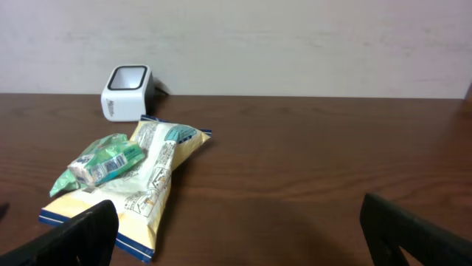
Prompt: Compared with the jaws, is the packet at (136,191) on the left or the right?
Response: left

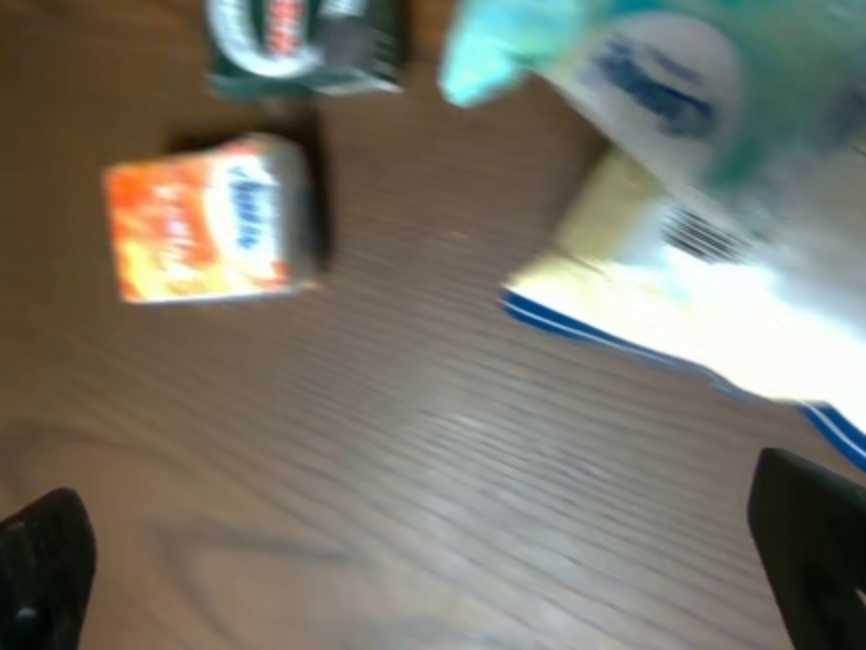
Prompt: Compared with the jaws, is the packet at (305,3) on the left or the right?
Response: left

